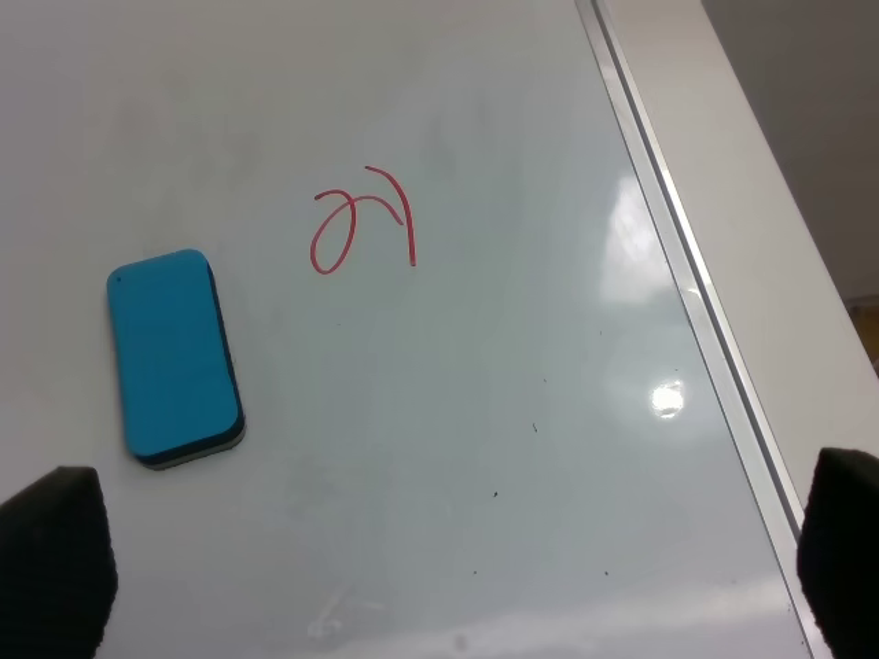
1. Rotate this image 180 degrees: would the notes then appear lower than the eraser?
yes
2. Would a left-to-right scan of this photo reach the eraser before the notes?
yes
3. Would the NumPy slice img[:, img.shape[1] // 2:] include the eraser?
no
